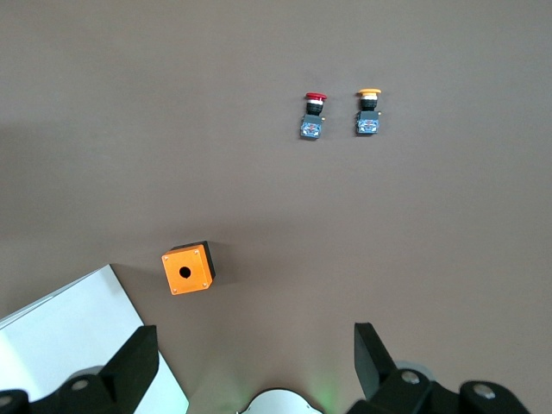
How far away does the red-capped button located at [314, 117] sit from the point where this was shot in cm? Use a full sentence. -> Along the camera's viewing axis, the red-capped button located at [314, 117] is 59.0 centimetres out.
distance from camera to point [320, 274] in cm? Tell me briefly. -> The range from the camera to point [320, 274] is 66.5 centimetres.
distance from the red-capped button located at [314, 117] to the orange box located at [187, 268] in cm? Use a full sentence. -> Taking depth into account, the red-capped button located at [314, 117] and the orange box located at [187, 268] are 36.0 centimetres apart.
Is the orange box located at [187, 268] less than 120 centimetres out from the lens? -> yes
What is the depth value of point [69, 229] in cm? Tell me briefly. -> The camera is separated from point [69, 229] by 67.3 centimetres.
How far is point [254, 216] from where the picture was taken in cm? Tell me briefly. -> The camera sees point [254, 216] at a depth of 65.2 centimetres.
Which is nearest the camera out of point [210, 195] and point [75, 350]? Use a full sentence. -> Of the two, point [210, 195] and point [75, 350], the one nearest the camera is point [75, 350].
Estimate how far from the lens point [316, 71] is. [cm] Tell me briefly. -> Point [316, 71] is at a depth of 60.3 centimetres.
